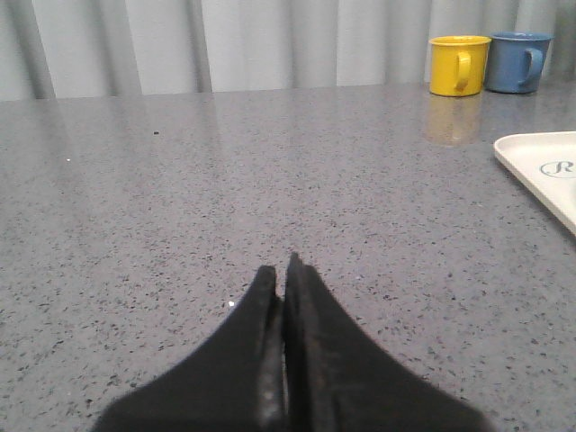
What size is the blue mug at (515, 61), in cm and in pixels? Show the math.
Real size: about 6.7 cm
Edges: (488, 57), (542, 66)
Apparent size = sqrt((542 - 488)^2 + (66 - 57)^2) = 55 px
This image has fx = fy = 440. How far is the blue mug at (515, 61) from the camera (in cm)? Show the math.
Distance from the camera = focal length * real size / apparent size = 440 * 6.7 / 55 = 53.6 cm
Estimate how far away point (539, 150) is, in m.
0.394
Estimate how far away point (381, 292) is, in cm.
23.5
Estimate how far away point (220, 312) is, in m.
0.229
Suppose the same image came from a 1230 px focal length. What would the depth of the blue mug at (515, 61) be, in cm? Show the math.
Distance from the camera = focal length * real size / apparent size = 1230 * 6.7 / 55 = 149.8 cm
